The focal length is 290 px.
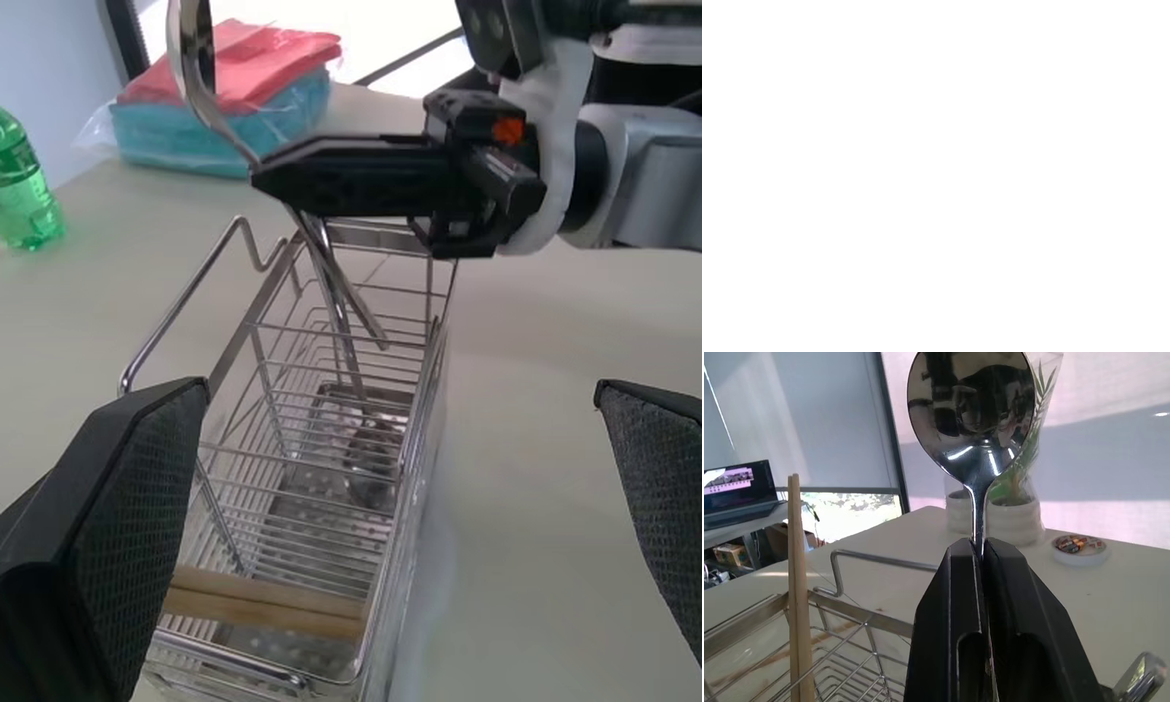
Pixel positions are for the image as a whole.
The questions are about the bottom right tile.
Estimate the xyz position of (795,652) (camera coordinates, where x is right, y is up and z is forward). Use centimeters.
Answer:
(-9.7, -8.8, 20.1)

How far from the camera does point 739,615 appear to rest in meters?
0.200

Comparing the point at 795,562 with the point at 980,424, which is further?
the point at 795,562

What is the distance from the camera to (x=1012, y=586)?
68 millimetres

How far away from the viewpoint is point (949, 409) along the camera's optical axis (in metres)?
0.106

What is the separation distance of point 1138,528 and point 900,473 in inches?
30.98

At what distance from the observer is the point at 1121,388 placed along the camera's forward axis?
1.872ft

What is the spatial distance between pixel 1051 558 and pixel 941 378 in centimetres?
44.7

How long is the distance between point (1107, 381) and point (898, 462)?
28.28 inches

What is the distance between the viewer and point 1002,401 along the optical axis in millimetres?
103

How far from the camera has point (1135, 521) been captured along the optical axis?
0.644 meters

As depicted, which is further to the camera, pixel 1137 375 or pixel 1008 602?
pixel 1137 375

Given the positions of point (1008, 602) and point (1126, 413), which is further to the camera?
point (1126, 413)

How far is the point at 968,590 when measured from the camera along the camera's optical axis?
6.8 cm

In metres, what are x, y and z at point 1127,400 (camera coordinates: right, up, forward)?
(0.391, 0.255, 0.571)

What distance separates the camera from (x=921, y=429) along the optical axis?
111 millimetres

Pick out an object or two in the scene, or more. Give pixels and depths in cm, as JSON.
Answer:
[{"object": "bowl", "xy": [970, 411], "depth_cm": 10.6}]
